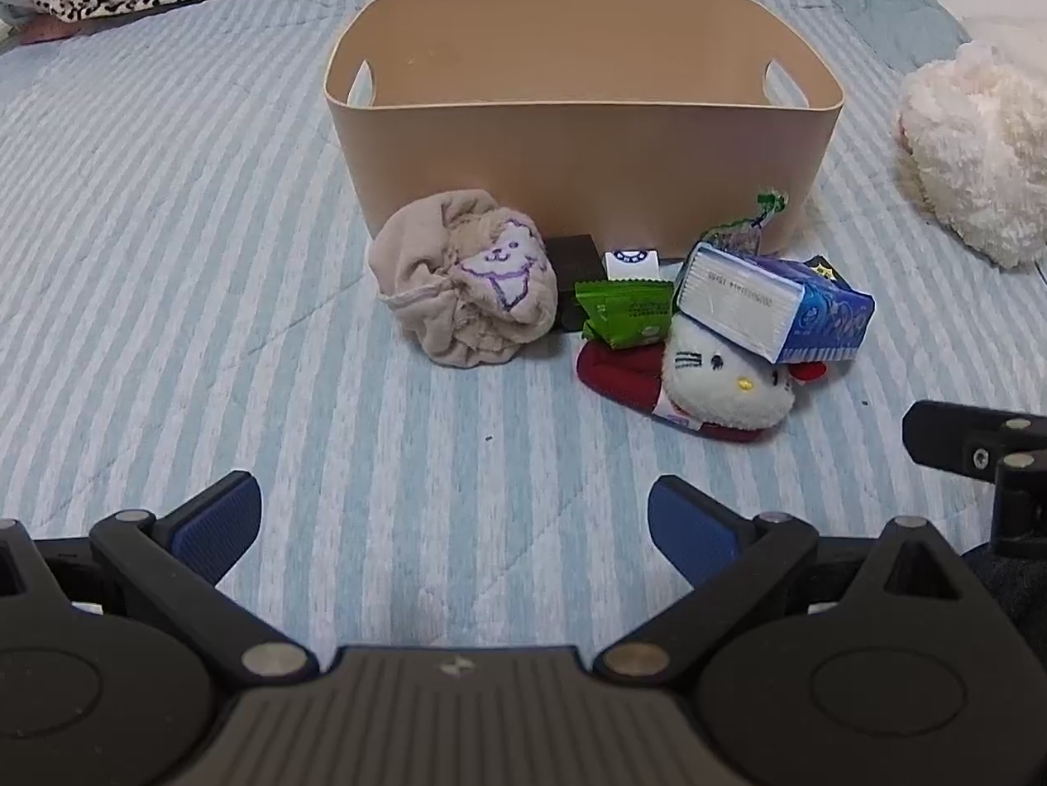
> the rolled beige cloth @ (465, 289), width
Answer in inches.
3.2 in.
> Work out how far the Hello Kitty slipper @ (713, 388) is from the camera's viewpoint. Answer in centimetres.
26.4 cm.
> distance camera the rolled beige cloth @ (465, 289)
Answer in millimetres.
296 mm.
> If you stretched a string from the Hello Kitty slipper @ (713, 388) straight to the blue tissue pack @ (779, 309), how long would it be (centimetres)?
4.8 cm.
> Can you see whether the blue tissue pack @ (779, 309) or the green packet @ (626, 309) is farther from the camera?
The green packet.
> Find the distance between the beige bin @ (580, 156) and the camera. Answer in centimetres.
30.0 cm.
